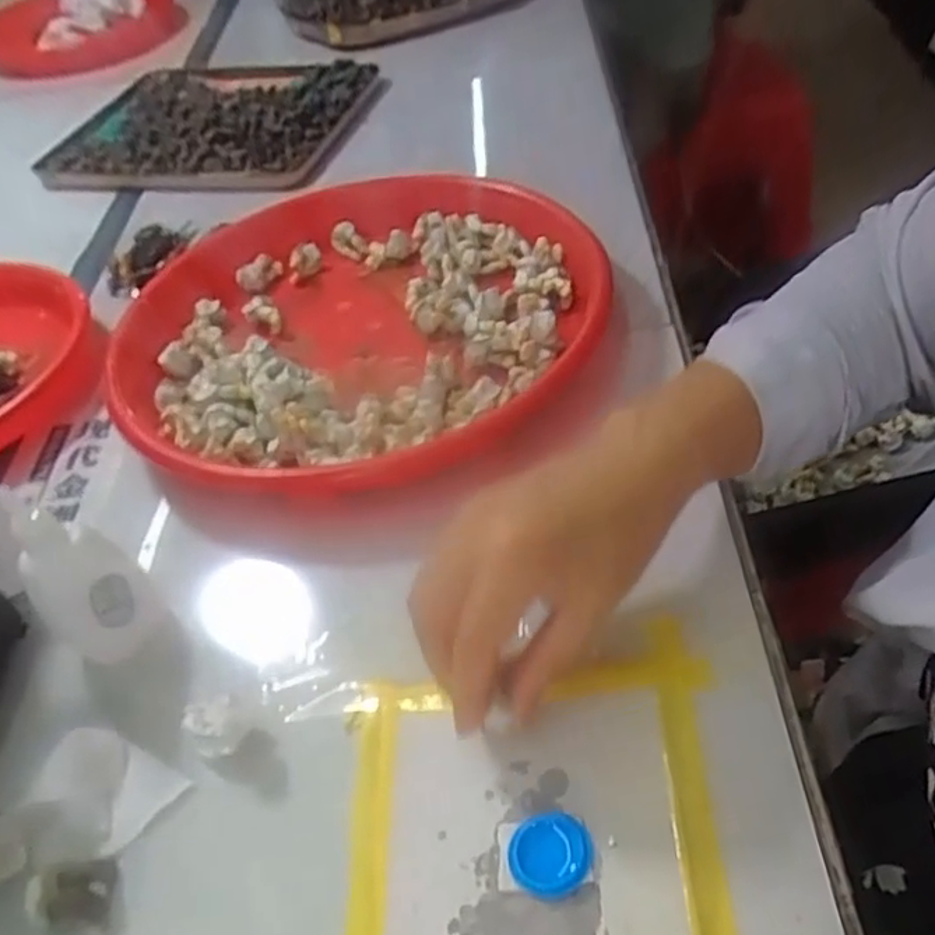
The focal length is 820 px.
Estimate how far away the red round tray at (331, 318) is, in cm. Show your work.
Edge pixels: (103, 385), (613, 292)
Real size: about 31.3 cm
Size in pixels = sqrt((613 - 103)^2 + (385 - 292)^2) = 518 px
Depth = focal length * real size / size in pixels = 820 * 31.3 / 518 = 49.5 cm
